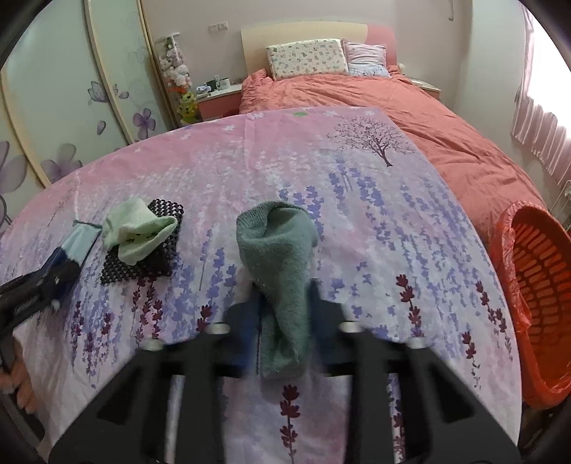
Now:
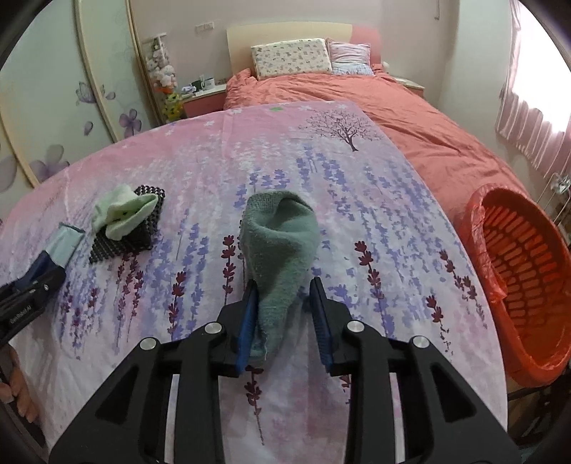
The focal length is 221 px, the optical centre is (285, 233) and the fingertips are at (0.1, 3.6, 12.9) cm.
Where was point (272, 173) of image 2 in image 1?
[303, 190]
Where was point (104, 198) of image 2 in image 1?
[116, 209]
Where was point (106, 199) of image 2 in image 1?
[118, 212]
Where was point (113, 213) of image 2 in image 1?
[125, 235]
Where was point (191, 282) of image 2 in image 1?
[218, 318]
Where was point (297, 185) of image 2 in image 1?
[332, 206]
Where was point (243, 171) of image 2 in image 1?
[271, 186]
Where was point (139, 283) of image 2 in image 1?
[158, 314]
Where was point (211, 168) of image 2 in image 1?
[234, 181]
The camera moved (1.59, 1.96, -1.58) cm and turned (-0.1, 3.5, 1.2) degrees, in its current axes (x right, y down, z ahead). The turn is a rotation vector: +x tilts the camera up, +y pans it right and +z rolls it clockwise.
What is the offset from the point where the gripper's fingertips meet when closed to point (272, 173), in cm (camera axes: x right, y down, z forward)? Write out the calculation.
Match in image 1: (303, 190)
Lens distortion: small
Without the rotation = (303, 190) rotated by (0.1, -3.5, -1.2) degrees = (289, 190)
Disparity in x = 289 - 272 = 17 px
Pixels from centre = 289 - 285 = 4 px
Depth = (focal length · move right - pixels from centre · move ahead) / disparity = (221 · 1.59 - 4 · (-1.58)) / 17 = (351.39 - (-6.32)) / 17 = 357.71 / 17 = 21.0 cm
Right of the camera = (x - centre x) · depth / focal length = (272 - 285) · 21.0 / 221 = -1.2 cm
Down from the camera = (y - centre y) · depth / focal length = (173 - 233) · 21.0 / 221 = -5.7 cm
Offset = (right, down, depth) - fingertips = (-1.2, -5.7, 21.0) - (0.1, 3.6, 12.9) = (-1.3, -9.3, 8.1) cm
Between the fingers? no
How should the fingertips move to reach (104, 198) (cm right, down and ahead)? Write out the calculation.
Match in image 1: (116, 209)
Lens distortion: too large to triangulate
Depth by eye ≈ 18.0 cm
Right of the camera ≈ -19.9 cm
Down from the camera ≈ -3.8 cm
Offset = (right, down, depth) - fingertips = (-19.9, -3.8, 18.0) - (0.1, 3.6, 12.9) = (-20.0, -7.4, 5.1) cm
Between the fingers? no
